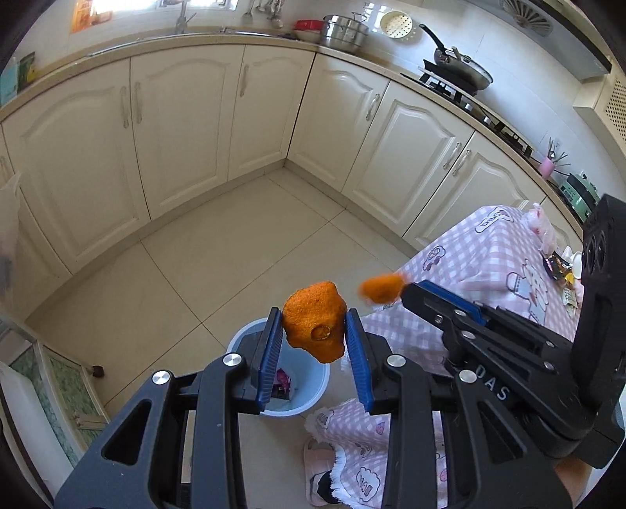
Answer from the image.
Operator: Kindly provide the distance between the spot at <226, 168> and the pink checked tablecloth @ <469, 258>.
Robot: 41.7 inches
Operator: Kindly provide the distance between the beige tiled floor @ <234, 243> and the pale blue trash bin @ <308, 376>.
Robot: 24.9 inches
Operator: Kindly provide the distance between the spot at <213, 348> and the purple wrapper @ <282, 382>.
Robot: 10.1 inches
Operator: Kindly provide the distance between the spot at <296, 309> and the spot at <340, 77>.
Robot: 46.1 inches
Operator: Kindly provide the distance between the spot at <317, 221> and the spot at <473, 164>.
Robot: 31.4 inches
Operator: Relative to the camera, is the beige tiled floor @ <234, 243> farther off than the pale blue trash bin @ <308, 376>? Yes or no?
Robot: Yes
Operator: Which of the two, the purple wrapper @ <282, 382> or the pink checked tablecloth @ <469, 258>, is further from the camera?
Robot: The purple wrapper
